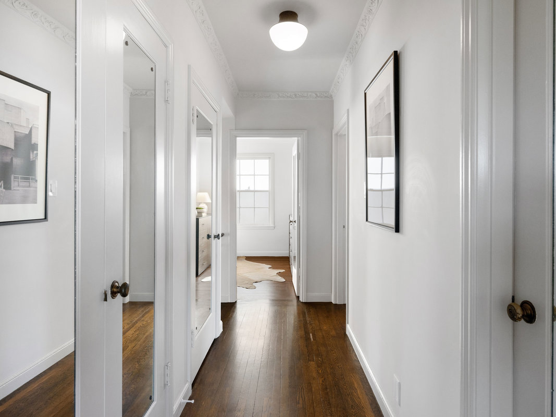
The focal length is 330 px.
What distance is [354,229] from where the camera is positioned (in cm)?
288

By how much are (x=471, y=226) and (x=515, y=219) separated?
0.44 feet

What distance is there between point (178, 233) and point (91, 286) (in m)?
0.88

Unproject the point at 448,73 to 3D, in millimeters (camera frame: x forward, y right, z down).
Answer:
(1177, 620, -490)

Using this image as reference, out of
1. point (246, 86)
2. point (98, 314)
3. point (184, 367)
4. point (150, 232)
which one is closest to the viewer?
point (98, 314)

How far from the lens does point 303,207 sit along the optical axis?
159 inches

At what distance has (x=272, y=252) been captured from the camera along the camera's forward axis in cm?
739

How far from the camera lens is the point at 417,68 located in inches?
57.8

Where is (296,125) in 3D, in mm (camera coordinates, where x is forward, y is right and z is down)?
(4026, 227, -1019)

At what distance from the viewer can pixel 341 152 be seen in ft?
12.8

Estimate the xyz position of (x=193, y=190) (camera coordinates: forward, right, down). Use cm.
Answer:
(229, -58, -12)

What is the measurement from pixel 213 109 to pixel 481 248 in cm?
247

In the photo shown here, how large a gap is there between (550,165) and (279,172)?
21.4ft

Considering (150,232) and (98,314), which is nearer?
(98,314)

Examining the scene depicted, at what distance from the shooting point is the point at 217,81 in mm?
3010

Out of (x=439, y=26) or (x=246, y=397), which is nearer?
(x=439, y=26)

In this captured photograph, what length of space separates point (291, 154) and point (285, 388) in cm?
566

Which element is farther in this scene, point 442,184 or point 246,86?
point 246,86

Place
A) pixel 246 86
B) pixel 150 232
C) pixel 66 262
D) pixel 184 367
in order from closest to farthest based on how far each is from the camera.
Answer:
pixel 66 262
pixel 150 232
pixel 184 367
pixel 246 86

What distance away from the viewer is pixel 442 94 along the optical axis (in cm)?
123

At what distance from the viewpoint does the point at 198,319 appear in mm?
2500

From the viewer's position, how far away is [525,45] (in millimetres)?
980

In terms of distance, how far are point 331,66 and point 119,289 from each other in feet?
9.39
